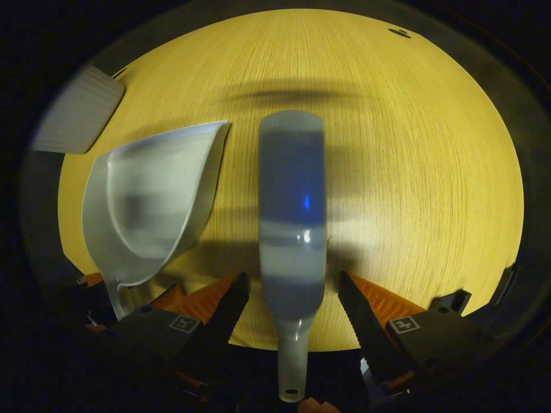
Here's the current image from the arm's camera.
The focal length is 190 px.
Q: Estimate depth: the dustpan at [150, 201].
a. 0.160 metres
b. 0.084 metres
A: a
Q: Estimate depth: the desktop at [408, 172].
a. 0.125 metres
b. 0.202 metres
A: a
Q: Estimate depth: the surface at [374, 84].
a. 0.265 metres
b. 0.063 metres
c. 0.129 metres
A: c
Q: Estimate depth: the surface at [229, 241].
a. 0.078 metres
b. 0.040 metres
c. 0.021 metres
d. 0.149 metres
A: d
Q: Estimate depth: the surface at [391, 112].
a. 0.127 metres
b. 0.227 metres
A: a
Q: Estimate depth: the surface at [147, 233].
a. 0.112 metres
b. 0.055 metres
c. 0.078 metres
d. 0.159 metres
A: d
